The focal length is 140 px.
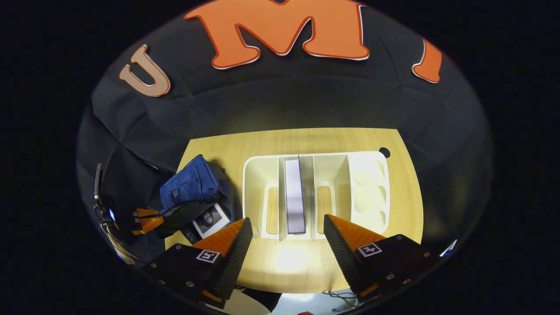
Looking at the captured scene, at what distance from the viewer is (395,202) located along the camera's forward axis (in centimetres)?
35.9

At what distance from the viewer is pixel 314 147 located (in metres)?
0.53

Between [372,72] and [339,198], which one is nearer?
[372,72]

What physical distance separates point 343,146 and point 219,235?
529mm

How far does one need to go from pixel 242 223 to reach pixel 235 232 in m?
0.02

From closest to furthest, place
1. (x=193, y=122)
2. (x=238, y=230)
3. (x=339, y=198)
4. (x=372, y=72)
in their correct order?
(x=238, y=230), (x=372, y=72), (x=339, y=198), (x=193, y=122)

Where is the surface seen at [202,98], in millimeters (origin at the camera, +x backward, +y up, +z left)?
(-365, 234, 258)

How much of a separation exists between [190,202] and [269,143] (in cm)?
40.2

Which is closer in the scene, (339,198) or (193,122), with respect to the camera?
(339,198)

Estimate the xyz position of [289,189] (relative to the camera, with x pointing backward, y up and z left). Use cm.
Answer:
(-23.5, -5.5, -1.5)

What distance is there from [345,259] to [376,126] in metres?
0.63

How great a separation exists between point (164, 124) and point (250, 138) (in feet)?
1.53

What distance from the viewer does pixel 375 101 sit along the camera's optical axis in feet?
1.15

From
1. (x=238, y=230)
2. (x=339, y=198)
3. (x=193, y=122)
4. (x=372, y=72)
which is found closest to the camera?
(x=238, y=230)

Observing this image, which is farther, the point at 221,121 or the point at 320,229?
the point at 221,121

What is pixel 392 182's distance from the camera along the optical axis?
0.40 metres

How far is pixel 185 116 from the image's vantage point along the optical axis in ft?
1.52

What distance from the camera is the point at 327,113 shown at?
0.46 metres

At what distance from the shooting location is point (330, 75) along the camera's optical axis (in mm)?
283

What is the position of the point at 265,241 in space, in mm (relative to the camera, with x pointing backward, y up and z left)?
(-386, -298, 49)

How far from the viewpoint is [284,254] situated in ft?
1.16

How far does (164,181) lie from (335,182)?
896 mm

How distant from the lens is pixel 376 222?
0.762 feet
